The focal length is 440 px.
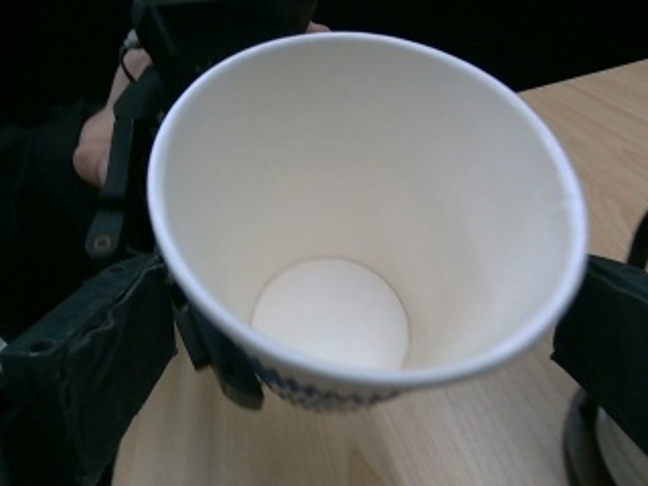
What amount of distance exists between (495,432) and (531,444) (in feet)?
0.05

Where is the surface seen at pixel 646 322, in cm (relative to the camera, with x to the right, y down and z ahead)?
(5.1, 1.3, 6.8)

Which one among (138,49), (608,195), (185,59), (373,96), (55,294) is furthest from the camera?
(55,294)

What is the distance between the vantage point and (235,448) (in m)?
0.23

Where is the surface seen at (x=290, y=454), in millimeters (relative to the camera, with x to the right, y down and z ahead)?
(-17, 108, 224)

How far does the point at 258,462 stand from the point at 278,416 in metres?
0.03

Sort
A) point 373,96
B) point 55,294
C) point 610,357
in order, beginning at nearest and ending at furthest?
point 610,357 → point 373,96 → point 55,294

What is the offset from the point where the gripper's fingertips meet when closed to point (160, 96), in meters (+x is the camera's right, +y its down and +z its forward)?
(-0.069, -0.061, 0.050)

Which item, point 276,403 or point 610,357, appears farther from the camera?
point 276,403

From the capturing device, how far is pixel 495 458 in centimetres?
20.4

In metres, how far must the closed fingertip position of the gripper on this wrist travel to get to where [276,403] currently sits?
0.16

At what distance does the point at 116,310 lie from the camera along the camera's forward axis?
67 mm

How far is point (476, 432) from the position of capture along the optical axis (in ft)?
0.71

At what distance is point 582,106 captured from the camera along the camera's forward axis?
450mm

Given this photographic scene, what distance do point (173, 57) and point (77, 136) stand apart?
133 millimetres

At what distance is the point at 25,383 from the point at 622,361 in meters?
0.09

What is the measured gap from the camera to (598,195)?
0.34 m

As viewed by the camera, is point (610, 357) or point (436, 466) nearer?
point (610, 357)

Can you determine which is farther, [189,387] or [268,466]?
[189,387]

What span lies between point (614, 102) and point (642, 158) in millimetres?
114

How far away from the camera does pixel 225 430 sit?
0.789 ft

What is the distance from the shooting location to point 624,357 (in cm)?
7.2

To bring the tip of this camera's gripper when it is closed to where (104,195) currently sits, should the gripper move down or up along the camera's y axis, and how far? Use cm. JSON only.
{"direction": "up", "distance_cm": 2.2}

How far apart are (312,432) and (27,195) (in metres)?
0.23

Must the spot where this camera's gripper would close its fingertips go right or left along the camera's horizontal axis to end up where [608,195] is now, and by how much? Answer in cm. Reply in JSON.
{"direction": "right", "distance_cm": 20.8}

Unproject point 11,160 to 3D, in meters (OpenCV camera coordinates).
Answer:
(-0.201, -0.053, 0.281)

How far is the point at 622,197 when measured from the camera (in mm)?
329
